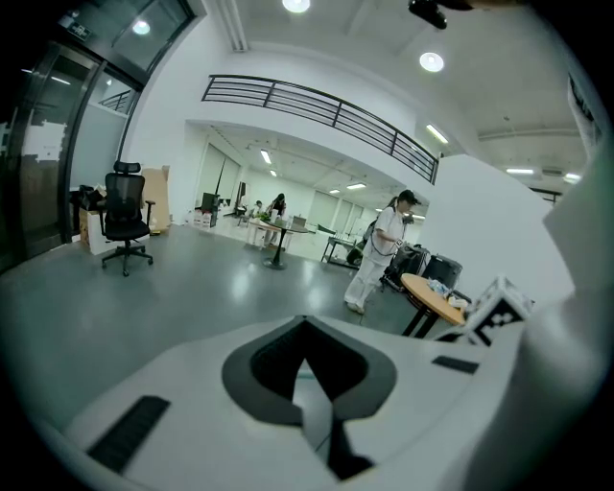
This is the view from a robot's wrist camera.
Operator: How far does point (350, 294) lie from the point of view of this shot?
Robot: 1.80 m
Operator: Estimate the camera's range to point (223, 158).
Robot: 4.23 m
Operator: What depth would a depth sensor at the camera report for point (430, 192)?
Robot: 2.98 m
Operator: Point (382, 155) from point (430, 192), distance?
Robot: 1.72 m
Operator: What's the depth of point (387, 162) in this frame?
Robot: 2.67 m
Operator: From where this photo was taken, how far away is point (315, 136)?
Robot: 2.38 m
